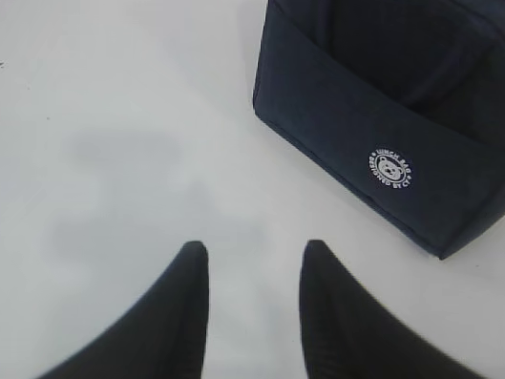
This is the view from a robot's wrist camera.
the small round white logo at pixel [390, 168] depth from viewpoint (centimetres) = 32.9
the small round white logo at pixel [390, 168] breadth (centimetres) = 3.2
